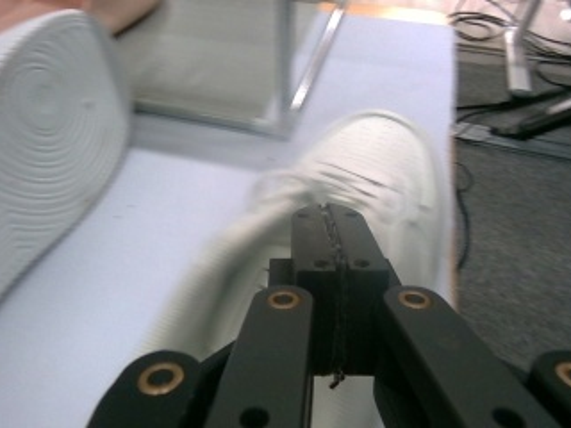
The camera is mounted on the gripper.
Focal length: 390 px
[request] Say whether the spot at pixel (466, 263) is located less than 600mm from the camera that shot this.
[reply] nope
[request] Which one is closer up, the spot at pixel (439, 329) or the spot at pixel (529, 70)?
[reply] the spot at pixel (439, 329)
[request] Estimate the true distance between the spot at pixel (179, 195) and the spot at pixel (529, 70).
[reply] ~1684mm
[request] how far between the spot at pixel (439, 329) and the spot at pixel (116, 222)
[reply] ~256mm
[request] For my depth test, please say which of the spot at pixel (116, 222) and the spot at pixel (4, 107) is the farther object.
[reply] the spot at pixel (116, 222)
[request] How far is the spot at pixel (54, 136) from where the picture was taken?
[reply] ~244mm
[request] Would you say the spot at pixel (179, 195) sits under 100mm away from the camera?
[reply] nope
